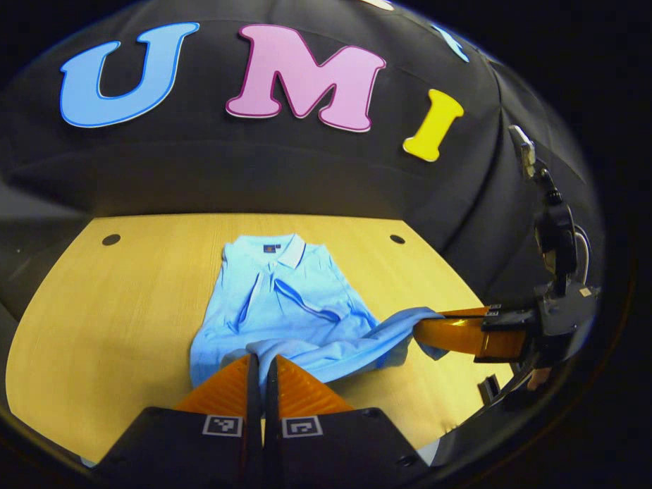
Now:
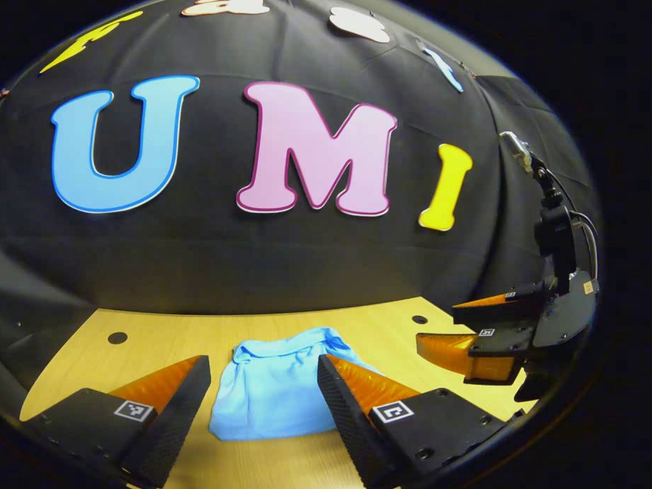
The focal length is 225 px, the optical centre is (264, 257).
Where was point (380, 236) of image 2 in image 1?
[361, 150]
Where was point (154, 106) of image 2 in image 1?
[157, 45]
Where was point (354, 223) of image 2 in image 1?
[336, 135]
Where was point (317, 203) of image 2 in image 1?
[300, 114]
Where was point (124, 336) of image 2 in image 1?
[117, 237]
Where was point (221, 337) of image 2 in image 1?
[207, 232]
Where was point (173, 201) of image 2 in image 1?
[168, 110]
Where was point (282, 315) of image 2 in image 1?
[264, 216]
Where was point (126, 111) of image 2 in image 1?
[131, 52]
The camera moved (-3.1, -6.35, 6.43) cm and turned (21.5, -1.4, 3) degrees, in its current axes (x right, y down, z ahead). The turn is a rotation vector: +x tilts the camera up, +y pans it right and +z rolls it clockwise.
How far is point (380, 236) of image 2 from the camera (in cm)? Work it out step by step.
Same point in image 1: (361, 150)
Lens distortion: too large to triangulate
Depth by eye ≈ 48.4 cm
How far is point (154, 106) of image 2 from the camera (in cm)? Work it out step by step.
Same point in image 1: (157, 45)
Lens distortion: too large to triangulate
Depth by eye ≈ 28.3 cm
